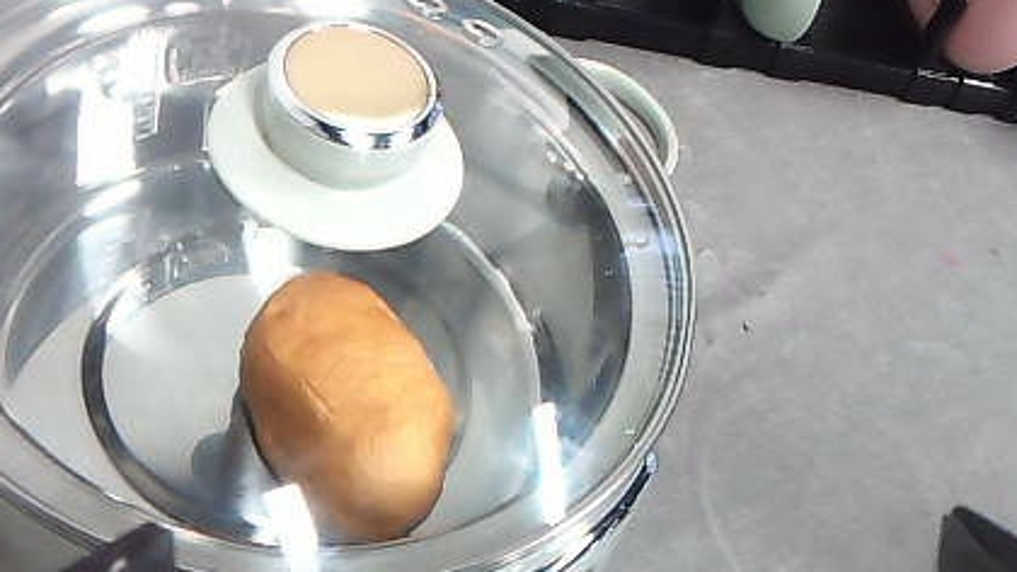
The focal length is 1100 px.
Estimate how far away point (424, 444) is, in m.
0.35
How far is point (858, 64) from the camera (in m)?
0.70
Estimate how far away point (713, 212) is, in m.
0.60
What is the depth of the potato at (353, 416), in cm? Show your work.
Physical span ≈ 8.2 cm
Opposite edges: (264, 307), (429, 507)
Span in pixels = √((429 - 264)² + (507 - 307)²) = 259 px
Depth = focal length · physical span / span in pixels = 1100 · 8.2 / 259 = 34.8 cm
